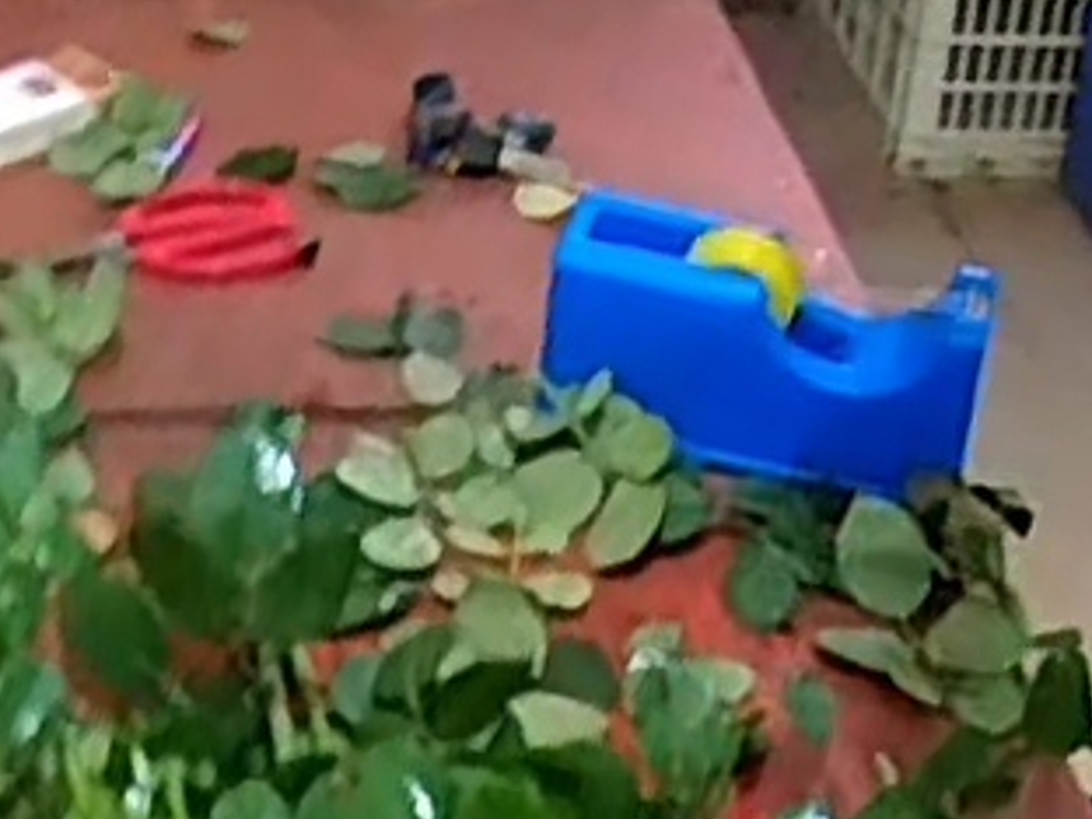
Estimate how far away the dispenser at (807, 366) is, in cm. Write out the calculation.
Edge pixels: (545, 303), (980, 395)
Actual size ≈ 19.8 cm
Size in pixels = sqrt((980 - 545)^2 + (395 - 303)^2) = 445 px
Focal length ≈ 2130 px
Depth = focal length * actual size / size in pixels = 2130 * 19.8 / 445 = 94.8 cm
